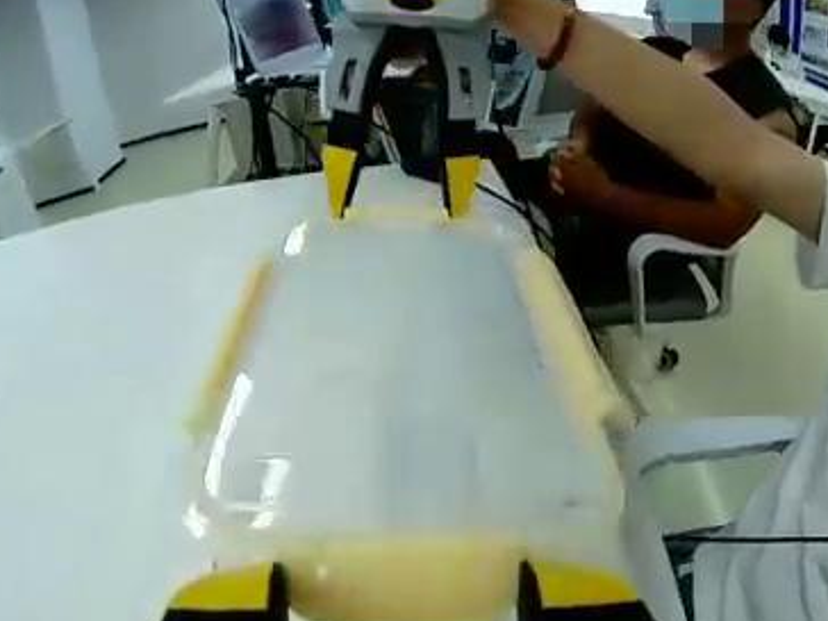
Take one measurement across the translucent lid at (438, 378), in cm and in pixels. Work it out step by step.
True size ≈ 13.2 cm
Edges: (215, 390), (576, 371)
Size in pixels = √((576 − 215)² + (390 − 371)²) = 361 px
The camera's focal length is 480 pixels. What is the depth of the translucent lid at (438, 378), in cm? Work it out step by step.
Depth = focal length × true size ÷ size in pixels = 480 × 13.2 ÷ 361 = 17.6 cm
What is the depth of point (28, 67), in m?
2.542
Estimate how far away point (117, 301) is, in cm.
47.7
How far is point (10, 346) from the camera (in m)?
0.436
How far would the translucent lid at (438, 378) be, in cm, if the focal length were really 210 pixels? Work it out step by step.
Depth = focal length × true size ÷ size in pixels = 210 × 13.2 ÷ 361 = 7.7 cm
